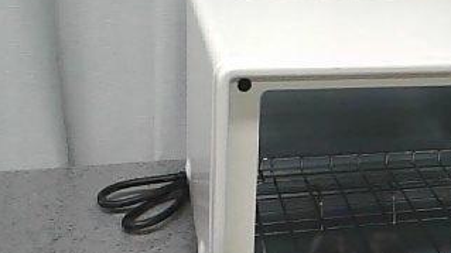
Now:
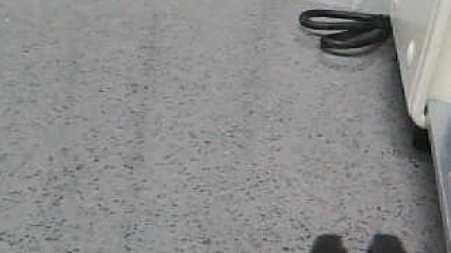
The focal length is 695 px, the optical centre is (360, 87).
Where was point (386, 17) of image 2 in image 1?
[186, 179]
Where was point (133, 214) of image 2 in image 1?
out of view
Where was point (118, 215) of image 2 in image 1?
out of view
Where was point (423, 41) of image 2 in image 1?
[208, 249]
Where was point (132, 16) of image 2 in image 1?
out of view
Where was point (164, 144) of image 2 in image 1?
out of view
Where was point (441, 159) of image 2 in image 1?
out of view
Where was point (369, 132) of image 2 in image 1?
out of view
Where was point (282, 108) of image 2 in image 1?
out of view
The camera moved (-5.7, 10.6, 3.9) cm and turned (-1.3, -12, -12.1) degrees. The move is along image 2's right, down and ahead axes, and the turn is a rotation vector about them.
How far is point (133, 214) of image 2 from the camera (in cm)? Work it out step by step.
Same point in image 1: out of view, so can't triangulate
Depth by eye ~ 33.2 cm
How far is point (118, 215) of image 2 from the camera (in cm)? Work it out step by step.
Same point in image 1: out of view, so can't triangulate
Depth by eye ~ 32.9 cm
